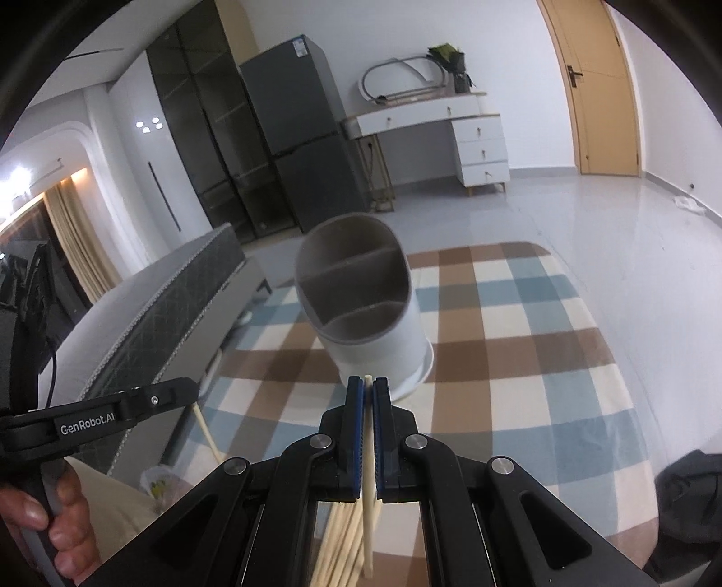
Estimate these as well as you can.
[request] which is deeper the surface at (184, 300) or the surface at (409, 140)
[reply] surface at (409, 140)
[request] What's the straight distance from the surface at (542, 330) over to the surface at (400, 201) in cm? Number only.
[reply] 190.9
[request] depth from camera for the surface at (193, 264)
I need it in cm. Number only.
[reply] 87.2
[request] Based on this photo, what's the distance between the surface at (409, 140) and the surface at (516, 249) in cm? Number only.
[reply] 190.8
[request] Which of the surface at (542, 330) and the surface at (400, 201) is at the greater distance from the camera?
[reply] surface at (400, 201)
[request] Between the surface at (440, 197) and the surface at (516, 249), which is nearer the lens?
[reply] surface at (516, 249)
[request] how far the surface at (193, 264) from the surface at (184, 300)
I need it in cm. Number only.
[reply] 14.8
